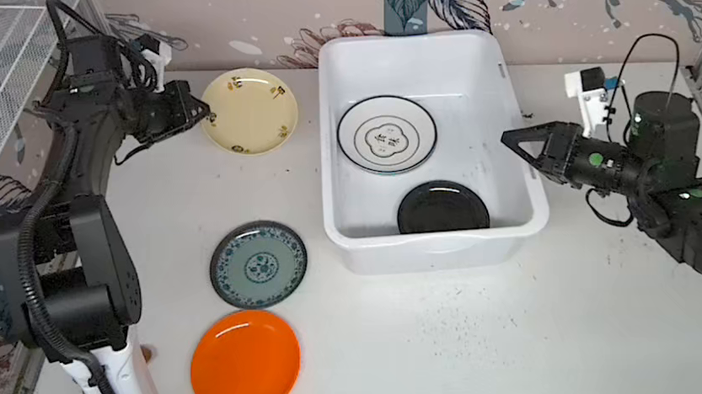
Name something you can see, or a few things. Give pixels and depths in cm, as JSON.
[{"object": "white plate green rim", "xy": [380, 135], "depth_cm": 111.8}, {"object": "orange plate", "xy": [247, 361], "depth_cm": 86.8}, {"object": "teal patterned plate", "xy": [259, 263], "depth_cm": 97.0}]
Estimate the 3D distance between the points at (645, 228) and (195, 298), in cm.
65.4
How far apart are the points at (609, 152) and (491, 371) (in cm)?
36.7
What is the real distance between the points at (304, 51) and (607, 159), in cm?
69.8
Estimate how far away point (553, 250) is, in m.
0.970
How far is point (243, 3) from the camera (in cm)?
114.0
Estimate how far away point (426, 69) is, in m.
1.129
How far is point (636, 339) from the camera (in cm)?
88.9
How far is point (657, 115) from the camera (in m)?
0.642
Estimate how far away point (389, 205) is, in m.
1.025
